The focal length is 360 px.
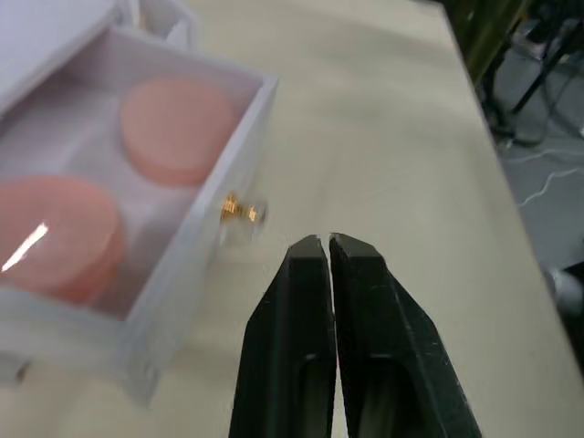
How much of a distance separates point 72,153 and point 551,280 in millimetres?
327

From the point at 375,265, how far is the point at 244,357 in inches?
1.26

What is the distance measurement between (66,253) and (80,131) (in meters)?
0.076

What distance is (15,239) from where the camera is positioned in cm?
11.6

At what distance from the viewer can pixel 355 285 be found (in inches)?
2.71

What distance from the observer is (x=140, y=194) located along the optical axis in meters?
0.162

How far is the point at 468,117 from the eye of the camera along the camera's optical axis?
406 mm

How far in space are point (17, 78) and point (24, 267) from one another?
67 mm

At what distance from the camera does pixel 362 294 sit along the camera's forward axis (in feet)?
0.219

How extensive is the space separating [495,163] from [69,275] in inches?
14.75

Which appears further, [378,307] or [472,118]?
[472,118]

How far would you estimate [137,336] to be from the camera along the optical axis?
0.292 ft

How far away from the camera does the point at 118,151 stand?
0.562 feet

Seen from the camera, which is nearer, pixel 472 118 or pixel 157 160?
pixel 157 160

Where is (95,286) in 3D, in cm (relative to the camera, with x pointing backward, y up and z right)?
(-12.4, -2.5, -6.8)

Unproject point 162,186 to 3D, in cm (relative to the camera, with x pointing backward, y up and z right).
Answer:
(-16.6, 1.4, -5.9)

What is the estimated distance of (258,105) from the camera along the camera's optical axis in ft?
0.538

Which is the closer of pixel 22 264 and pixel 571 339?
pixel 22 264

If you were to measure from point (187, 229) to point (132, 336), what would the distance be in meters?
0.037

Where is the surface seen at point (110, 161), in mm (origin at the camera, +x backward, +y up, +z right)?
(-168, 26, -85)

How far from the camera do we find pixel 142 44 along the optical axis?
180 mm

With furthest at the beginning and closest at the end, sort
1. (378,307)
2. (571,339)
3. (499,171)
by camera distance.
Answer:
(499,171) → (571,339) → (378,307)

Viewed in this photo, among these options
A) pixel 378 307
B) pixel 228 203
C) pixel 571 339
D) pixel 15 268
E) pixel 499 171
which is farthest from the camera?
pixel 499 171
